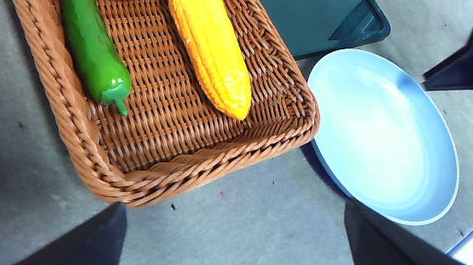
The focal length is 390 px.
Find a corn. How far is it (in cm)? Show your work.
Pixel: (211, 45)
Edges: (190, 58), (236, 39)
Apparent size = sqrt((236 - 190)^2 + (58 - 39)^2) = 50 px
True size ≈ 4.2 cm
Depth = focal length * true size / apparent size = 390 * 4.2 / 50 = 32.8 cm
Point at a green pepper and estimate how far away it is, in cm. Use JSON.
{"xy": [88, 27], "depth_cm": 29.2}
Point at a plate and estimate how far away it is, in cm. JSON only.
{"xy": [384, 137], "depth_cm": 43.8}
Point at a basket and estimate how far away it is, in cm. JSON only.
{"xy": [52, 95], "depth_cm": 23.4}
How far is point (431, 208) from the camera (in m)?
0.40
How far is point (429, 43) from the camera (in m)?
0.58
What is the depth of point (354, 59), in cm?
45.8
